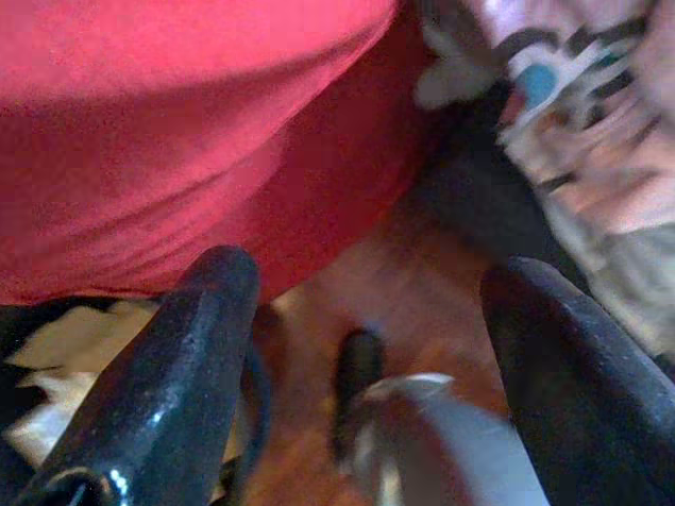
The extra depth of point (291, 462) over point (87, 347) is 168 millimetres.
In camera coordinates, point (282, 224) has a depth of 368 millimetres.
Looking at point (601, 409) and point (15, 442), the one further back is point (15, 442).
